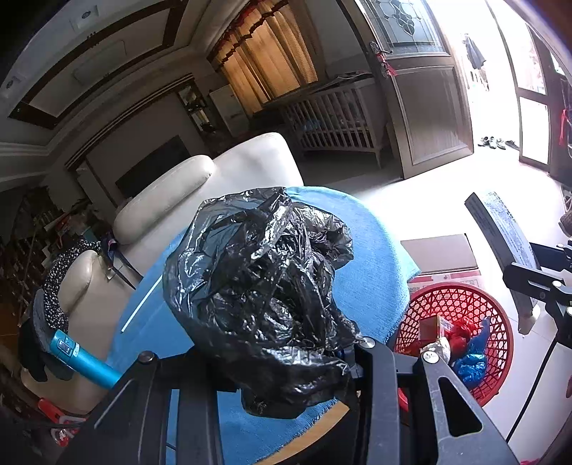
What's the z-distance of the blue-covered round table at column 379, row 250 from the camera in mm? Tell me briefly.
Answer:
Approximately 381 mm.
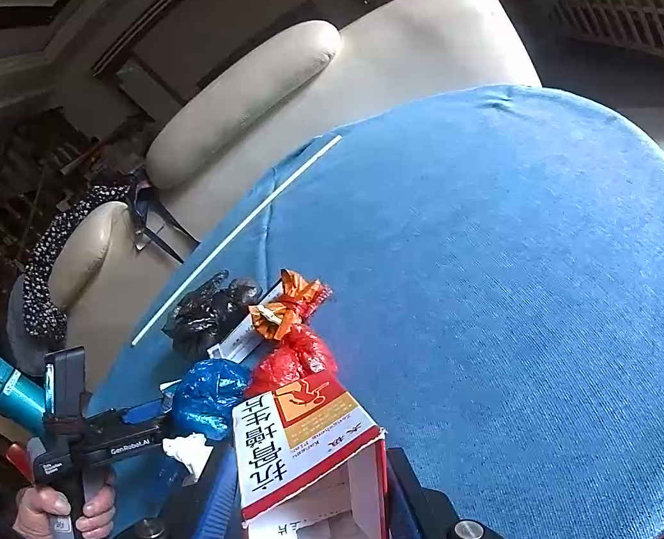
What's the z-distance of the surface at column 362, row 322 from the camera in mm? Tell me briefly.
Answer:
Approximately 312 mm.
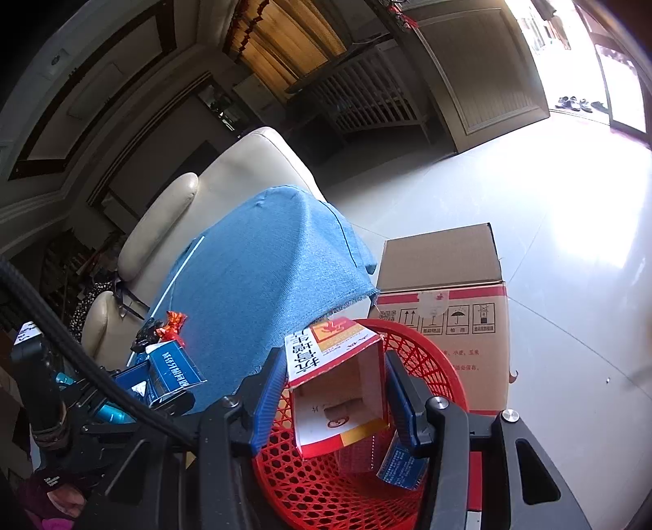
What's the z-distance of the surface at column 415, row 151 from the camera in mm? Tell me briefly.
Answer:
Approximately 1588 mm.
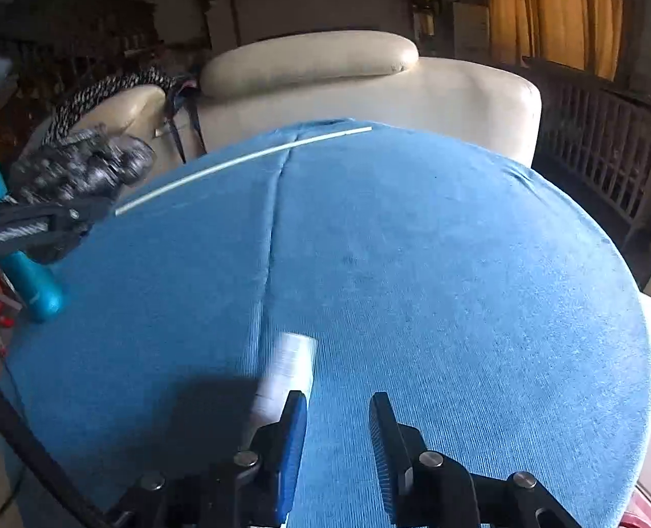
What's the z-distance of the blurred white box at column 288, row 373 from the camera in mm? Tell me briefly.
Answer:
Approximately 190 mm.
